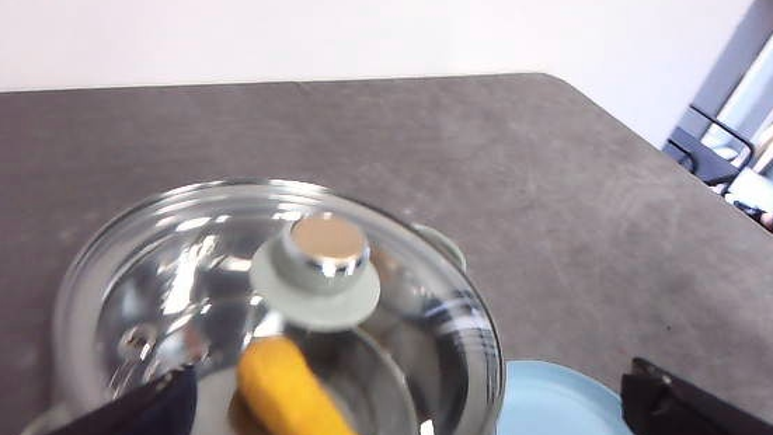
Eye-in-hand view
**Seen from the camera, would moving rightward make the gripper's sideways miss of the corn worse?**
yes

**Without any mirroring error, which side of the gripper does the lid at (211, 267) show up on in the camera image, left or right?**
left

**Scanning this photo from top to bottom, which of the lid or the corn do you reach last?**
the corn

